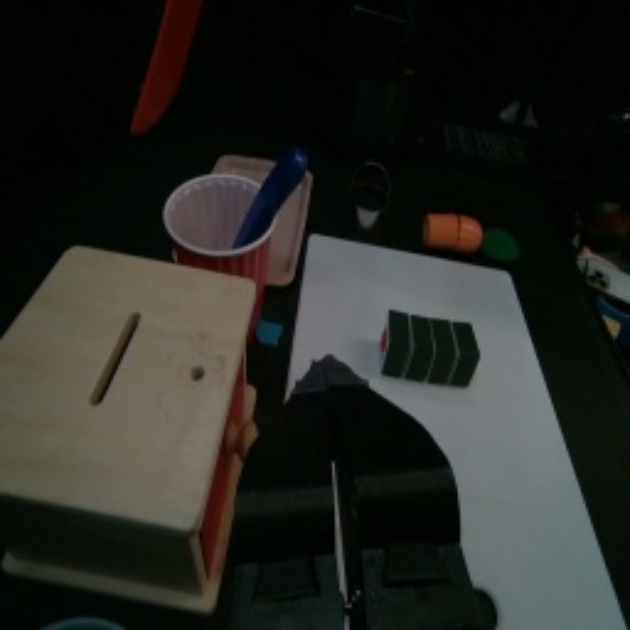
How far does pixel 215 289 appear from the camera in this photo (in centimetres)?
27.9

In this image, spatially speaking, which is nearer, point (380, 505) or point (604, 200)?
point (380, 505)

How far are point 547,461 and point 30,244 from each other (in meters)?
0.595

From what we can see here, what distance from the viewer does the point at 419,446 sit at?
82mm

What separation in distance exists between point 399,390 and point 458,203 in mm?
322

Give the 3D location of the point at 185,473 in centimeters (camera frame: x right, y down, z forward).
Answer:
(-7.0, 6.1, 20.3)

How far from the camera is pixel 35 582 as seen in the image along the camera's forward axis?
0.261 m

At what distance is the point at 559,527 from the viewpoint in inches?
12.47

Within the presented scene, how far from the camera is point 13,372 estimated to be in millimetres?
225

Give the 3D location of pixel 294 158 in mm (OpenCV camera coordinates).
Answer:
(-17, -98, 304)

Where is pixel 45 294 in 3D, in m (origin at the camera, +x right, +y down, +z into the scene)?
(-0.187, -0.015, 0.261)

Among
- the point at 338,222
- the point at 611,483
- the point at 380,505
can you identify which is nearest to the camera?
the point at 380,505

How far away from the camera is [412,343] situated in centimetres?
36.3

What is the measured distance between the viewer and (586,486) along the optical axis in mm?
342

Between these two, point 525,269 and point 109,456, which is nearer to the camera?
point 109,456

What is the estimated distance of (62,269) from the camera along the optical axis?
277 millimetres

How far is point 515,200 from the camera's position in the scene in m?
0.617

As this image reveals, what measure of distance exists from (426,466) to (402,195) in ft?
1.809

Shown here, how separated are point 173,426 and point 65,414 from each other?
0.062m

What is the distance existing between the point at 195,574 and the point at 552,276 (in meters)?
0.514

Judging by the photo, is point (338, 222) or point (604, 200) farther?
point (604, 200)

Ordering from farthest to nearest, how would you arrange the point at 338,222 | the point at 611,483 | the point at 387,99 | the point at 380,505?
the point at 387,99 → the point at 338,222 → the point at 611,483 → the point at 380,505

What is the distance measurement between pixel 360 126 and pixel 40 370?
1.813ft
